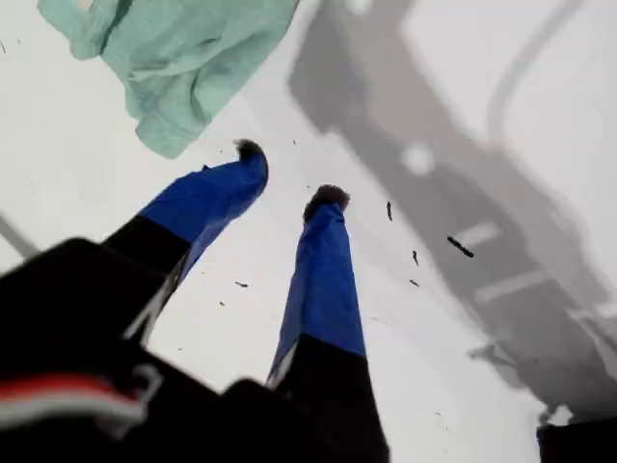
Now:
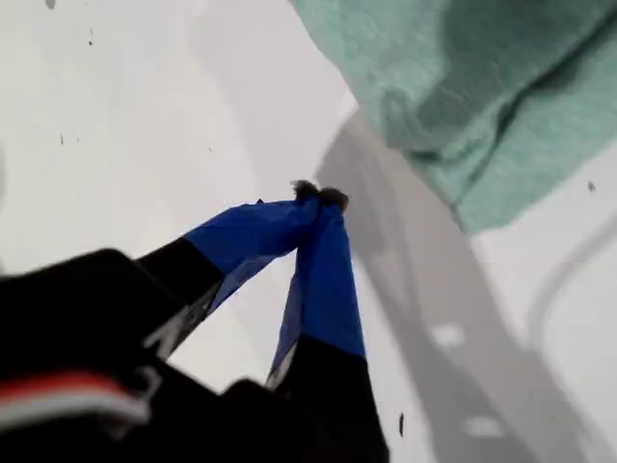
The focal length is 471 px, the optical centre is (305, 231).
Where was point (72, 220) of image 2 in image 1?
[36, 117]
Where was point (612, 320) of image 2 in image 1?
[591, 20]
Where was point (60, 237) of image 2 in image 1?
[30, 141]
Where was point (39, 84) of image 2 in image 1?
out of view
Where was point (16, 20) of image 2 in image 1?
out of view
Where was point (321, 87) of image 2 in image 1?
out of view
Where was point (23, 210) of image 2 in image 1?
out of view
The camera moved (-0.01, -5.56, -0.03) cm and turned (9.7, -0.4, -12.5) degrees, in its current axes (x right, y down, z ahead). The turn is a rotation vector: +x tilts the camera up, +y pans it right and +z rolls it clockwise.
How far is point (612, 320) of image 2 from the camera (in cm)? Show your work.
In image 1: (591, 20)
Lens distortion: small
Corrected for the turn = (591, 20) rotated by (-9.7, 0.4, 12.5) degrees = (611, 171)
Disparity in y = 171 − 320 = -149 px
Pixels from centre = 171 − 231 = -60 px
Depth = (focal length × move down − pixels from centre × move ahead) ÷ disparity = (471 × (-5.56) − (-60) × (-0.03)) ÷ (-149) = (-2618.76 − 1.8) ÷ (-149) = -2620.56 ÷ (-149) = 17.6 cm
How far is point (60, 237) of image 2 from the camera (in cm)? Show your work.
In image 1: (30, 141)
Lens distortion: small
Corrected for the turn = (30, 141) rotated by (-9.7, 0.4, 12.5) degrees = (59, 167)
Disparity in y = 167 − 237 = -70 px
Pixels from centre = 167 − 231 = -64 px
Depth = (focal length × move down − pixels from centre × move ahead) ÷ disparity = (471 × (-5.56) − (-64) × (-0.03)) ÷ (-70) = (-2618.76 − 1.92) ÷ (-70) = -2620.68 ÷ (-70) = 37.4 cm
